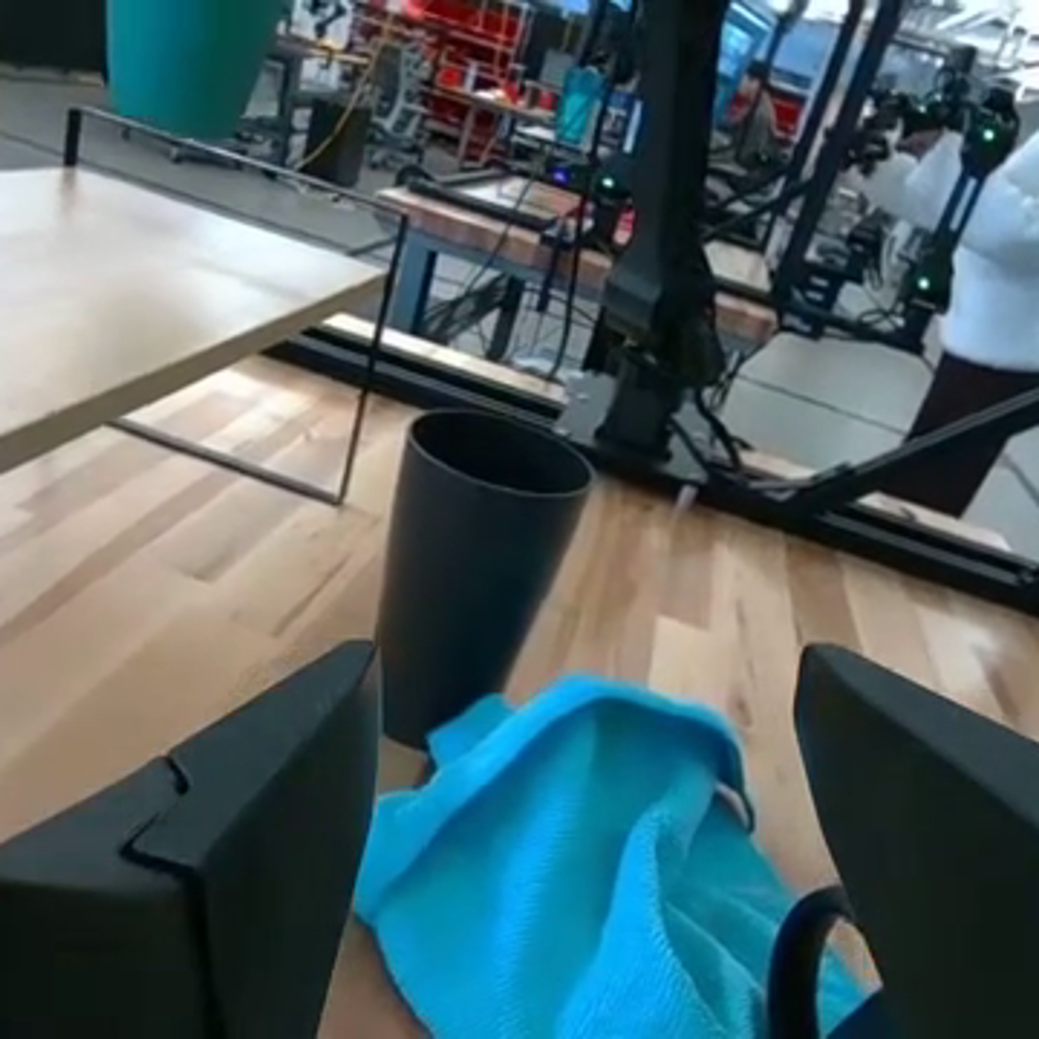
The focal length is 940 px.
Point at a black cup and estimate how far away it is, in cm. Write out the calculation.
Location: (448, 624)
Endpoints: (405, 744), (512, 423)
Apparent span = √((512 − 405)² + (744 − 423)²) = 338 px
Actual span ≈ 14.6 cm
Depth = focal length × actual span ÷ apparent span = 940 × 14.6 ÷ 338 = 40.6 cm
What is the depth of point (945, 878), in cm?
7.6
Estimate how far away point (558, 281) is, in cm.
182.6
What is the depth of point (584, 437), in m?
0.766
